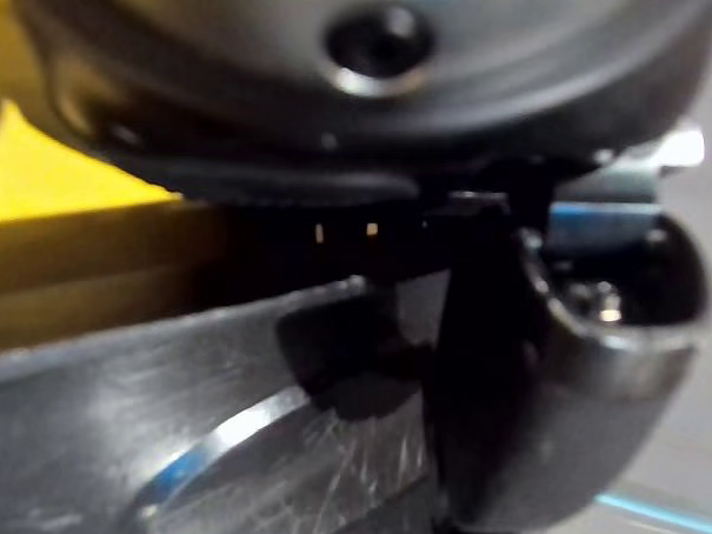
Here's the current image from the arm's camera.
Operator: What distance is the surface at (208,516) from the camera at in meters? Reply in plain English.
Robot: Looking through the camera, the surface at (208,516) is about 0.060 meters away.
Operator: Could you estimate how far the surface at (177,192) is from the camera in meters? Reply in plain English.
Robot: Along the camera's viewing axis, the surface at (177,192) is 0.065 meters out.
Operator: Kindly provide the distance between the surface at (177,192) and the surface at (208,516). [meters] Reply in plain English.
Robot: Going straight from the surface at (177,192) to the surface at (208,516) covers 0.057 meters.
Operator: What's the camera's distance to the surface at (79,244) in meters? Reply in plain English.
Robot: The camera sees the surface at (79,244) at a depth of 0.071 meters.
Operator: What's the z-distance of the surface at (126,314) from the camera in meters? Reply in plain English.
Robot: The picture puts the surface at (126,314) at a depth of 0.064 meters.
